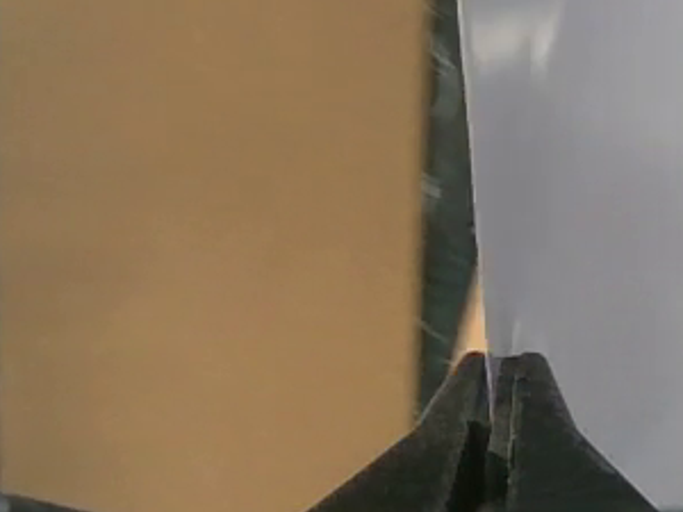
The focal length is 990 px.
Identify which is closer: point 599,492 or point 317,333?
point 599,492

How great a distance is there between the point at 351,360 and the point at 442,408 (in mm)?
418

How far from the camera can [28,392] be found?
66.7 cm

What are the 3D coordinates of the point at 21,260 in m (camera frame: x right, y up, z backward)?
(-0.191, -0.003, -0.659)

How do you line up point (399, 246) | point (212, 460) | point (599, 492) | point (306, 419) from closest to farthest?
point (599, 492), point (399, 246), point (306, 419), point (212, 460)

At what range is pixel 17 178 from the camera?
2.143 feet

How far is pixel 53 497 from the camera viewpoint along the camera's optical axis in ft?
2.18

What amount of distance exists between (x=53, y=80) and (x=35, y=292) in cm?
13.0

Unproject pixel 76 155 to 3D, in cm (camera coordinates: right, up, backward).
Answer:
(-15.1, 5.9, -62.5)

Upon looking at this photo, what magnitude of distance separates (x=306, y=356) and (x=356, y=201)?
0.297 ft

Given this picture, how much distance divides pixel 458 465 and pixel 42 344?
59.2cm

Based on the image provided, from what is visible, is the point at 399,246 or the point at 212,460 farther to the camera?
the point at 212,460

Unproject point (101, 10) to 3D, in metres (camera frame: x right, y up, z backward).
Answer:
(-0.133, 0.140, -0.603)

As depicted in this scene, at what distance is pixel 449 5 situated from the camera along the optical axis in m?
0.48

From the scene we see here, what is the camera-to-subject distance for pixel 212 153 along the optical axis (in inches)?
22.40

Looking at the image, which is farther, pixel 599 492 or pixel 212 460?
pixel 212 460

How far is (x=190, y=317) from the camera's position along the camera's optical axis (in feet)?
1.94

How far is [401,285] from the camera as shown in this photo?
20.14 inches

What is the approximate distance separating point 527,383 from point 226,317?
0.46 metres

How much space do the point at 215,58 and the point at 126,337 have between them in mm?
175

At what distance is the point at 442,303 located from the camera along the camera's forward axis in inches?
19.76

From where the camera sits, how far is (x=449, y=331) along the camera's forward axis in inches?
19.72

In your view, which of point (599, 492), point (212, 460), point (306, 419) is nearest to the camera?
point (599, 492)
